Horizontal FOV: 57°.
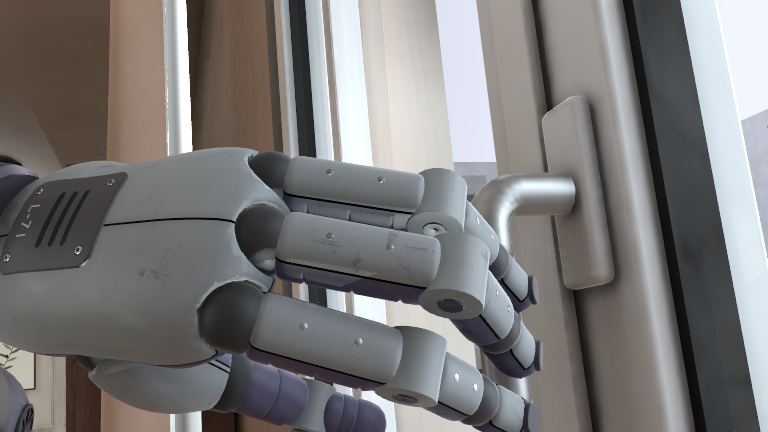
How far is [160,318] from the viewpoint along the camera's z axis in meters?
0.182

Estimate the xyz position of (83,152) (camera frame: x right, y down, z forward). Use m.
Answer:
(-1.538, -0.325, 3.606)

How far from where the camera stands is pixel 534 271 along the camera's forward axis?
0.329m

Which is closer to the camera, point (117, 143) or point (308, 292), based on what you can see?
point (308, 292)

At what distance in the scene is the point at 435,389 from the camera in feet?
0.610

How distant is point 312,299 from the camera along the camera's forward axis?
3.171ft

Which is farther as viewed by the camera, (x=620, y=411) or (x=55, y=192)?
(x=620, y=411)

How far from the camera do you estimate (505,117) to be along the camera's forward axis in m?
0.352

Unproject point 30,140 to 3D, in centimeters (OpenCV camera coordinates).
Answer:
(-197.9, -42.3, 394.3)

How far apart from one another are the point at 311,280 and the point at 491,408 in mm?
65

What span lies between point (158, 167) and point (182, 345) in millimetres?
59

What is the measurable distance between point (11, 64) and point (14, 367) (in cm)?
466.2

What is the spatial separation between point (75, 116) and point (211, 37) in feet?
3.668

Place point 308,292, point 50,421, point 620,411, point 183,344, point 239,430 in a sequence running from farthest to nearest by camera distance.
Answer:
point 50,421, point 239,430, point 308,292, point 620,411, point 183,344

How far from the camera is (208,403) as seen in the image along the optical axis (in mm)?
242

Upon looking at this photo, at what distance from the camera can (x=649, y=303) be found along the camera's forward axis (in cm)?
27.0

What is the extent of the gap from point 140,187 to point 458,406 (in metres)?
0.112

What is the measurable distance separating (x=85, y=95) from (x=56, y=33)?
1.832ft

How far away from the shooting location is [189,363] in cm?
18.9

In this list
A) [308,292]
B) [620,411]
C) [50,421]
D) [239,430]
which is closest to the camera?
[620,411]

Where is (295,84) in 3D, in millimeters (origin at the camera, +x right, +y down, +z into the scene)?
(-129, -192, 1027)

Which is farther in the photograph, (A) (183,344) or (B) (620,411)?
(B) (620,411)

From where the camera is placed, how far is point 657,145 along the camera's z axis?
10.98 inches
